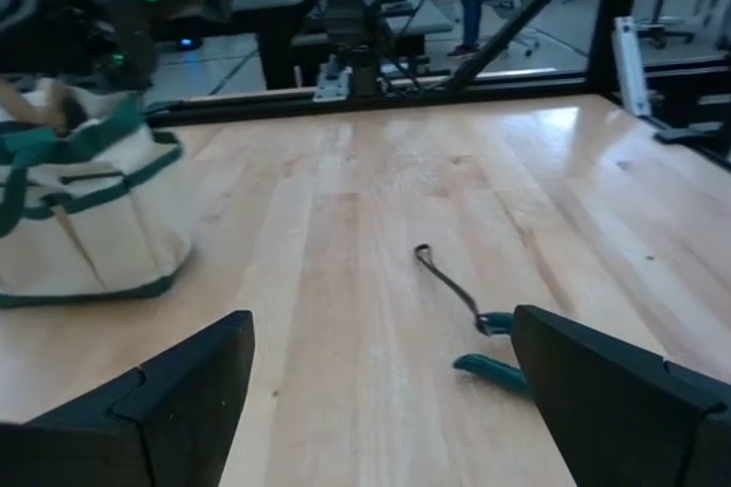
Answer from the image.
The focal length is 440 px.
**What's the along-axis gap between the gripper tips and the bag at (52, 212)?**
roughly 166 millimeters

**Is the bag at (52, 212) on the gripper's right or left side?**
left

